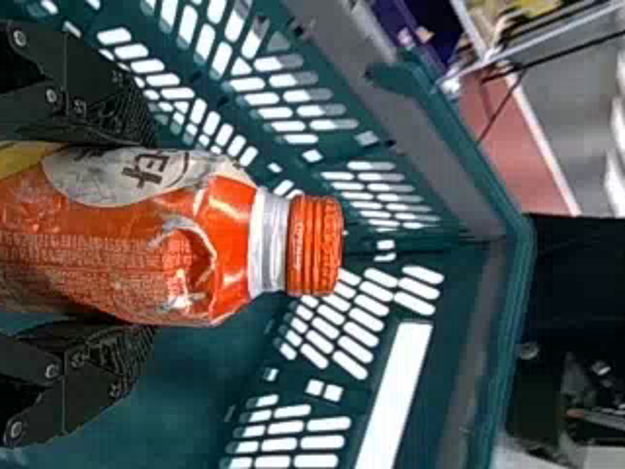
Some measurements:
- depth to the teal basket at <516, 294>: 28.7 cm
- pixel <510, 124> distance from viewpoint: 289.8 cm
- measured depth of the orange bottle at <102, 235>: 14.5 cm
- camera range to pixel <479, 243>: 32.4 cm
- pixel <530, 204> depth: 300.7 cm
